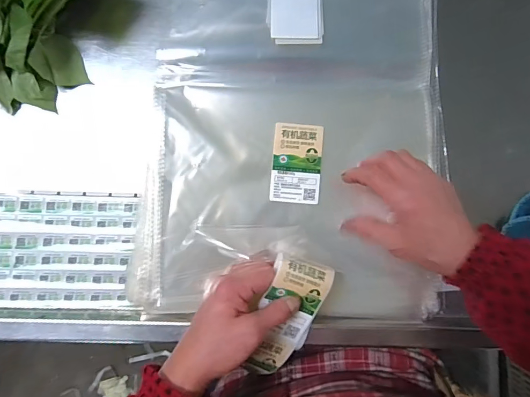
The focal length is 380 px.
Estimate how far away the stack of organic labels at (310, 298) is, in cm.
37.6
